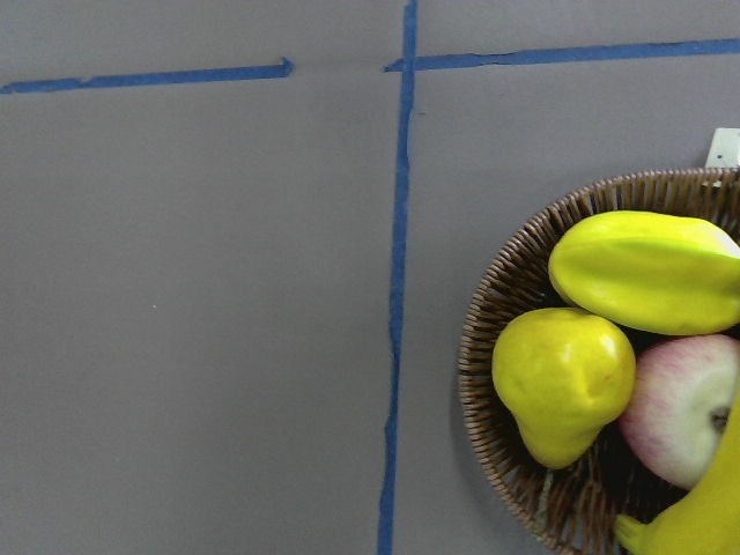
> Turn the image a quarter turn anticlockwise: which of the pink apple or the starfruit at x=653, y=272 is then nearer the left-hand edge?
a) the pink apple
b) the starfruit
b
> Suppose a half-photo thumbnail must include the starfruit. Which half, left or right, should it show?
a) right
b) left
a
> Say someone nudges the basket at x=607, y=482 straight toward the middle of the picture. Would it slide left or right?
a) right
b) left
b
